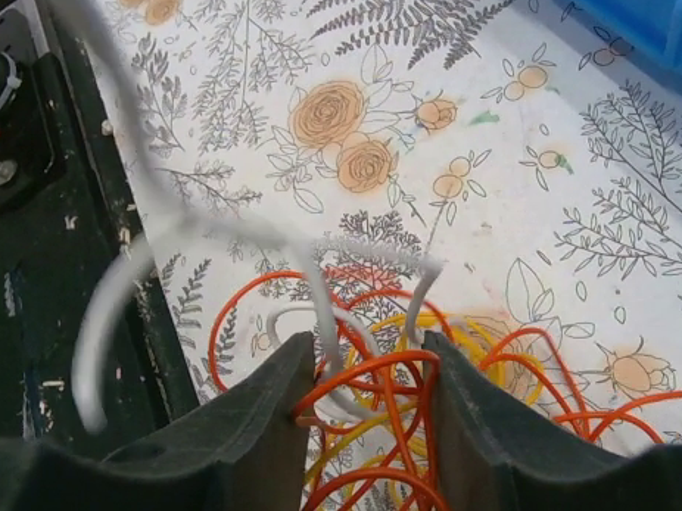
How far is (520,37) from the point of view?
0.258 m

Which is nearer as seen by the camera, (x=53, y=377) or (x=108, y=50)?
(x=53, y=377)

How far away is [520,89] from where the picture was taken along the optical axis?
0.247 meters

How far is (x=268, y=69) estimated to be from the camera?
320 mm

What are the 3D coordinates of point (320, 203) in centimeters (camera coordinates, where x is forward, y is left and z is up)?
(26.7, 0.9, 2.3)

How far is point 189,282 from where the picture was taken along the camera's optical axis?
0.281 m

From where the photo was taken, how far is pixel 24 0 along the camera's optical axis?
481mm

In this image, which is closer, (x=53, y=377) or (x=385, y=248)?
(x=385, y=248)

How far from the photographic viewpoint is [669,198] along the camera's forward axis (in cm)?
20.2

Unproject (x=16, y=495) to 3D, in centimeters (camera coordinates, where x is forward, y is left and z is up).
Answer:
(3.2, 1.8, -1.3)

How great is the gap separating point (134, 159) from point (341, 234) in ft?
0.489

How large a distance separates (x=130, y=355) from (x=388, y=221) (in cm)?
14.4

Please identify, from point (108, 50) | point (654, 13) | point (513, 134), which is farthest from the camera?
point (108, 50)

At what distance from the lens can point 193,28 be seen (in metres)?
0.365

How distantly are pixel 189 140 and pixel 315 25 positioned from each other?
0.305 feet

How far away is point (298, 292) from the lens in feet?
0.828

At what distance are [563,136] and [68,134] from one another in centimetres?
30.9

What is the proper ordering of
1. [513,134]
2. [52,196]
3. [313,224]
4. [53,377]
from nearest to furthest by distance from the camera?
[513,134]
[313,224]
[53,377]
[52,196]

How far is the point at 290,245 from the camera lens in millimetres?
262

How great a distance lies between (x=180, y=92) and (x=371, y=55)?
0.396 ft

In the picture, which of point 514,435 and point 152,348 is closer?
point 514,435

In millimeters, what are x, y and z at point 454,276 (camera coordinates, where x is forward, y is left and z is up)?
(225, -44, -8)

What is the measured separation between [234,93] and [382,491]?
223 millimetres
